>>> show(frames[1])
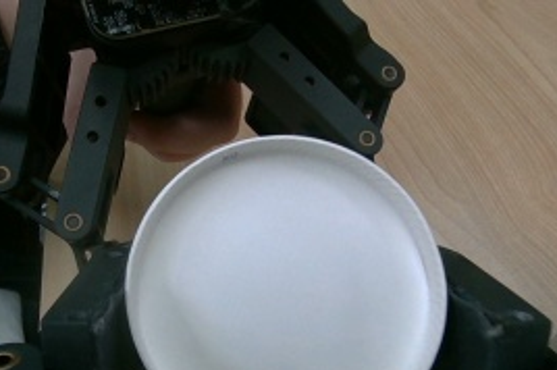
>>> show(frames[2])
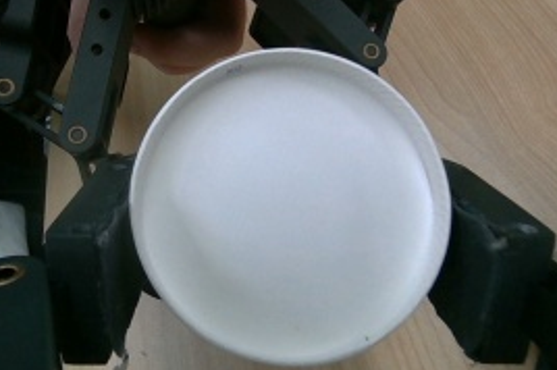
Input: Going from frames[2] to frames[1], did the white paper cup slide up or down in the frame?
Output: Down.
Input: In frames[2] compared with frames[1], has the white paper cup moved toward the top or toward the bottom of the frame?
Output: Toward the top.
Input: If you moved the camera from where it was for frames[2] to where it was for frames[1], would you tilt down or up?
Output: Up.
